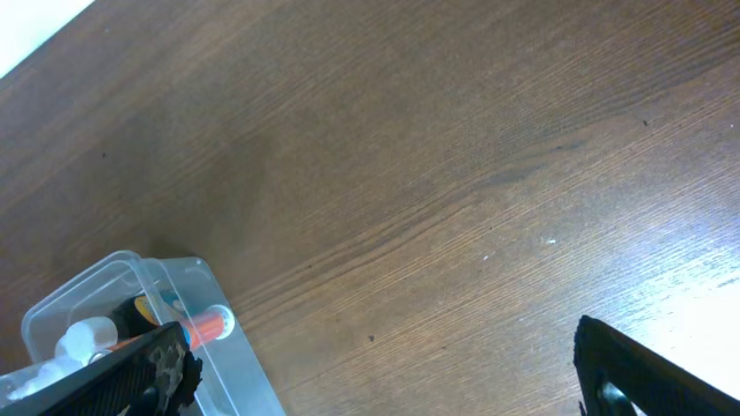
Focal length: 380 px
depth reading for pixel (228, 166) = 39.1 cm
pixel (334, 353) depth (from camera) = 36.1 cm
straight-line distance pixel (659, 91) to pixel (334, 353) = 36.6 cm
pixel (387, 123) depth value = 35.7 cm
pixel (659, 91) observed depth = 30.8 cm
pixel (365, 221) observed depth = 35.8 cm
